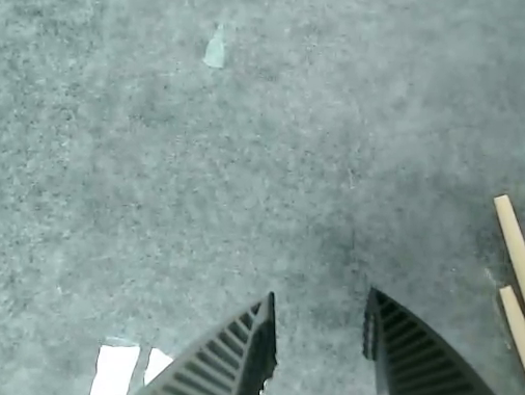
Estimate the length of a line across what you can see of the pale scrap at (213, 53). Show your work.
True span ≈ 1.3 cm
Edges: (213, 31), (213, 68)
Span in pixels = 68 − 31 = 37 px
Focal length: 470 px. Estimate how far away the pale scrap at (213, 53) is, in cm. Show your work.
Depth = focal length × true span ÷ span in pixels = 470 × 1.3 ÷ 37 = 16.5 cm
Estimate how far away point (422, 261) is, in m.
0.165
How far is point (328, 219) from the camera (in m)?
0.167
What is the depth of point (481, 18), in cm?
16.5
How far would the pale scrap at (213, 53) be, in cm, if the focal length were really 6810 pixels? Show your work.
Depth = focal length × true span ÷ span in pixels = 6810 × 1.3 ÷ 37 = 239.3 cm
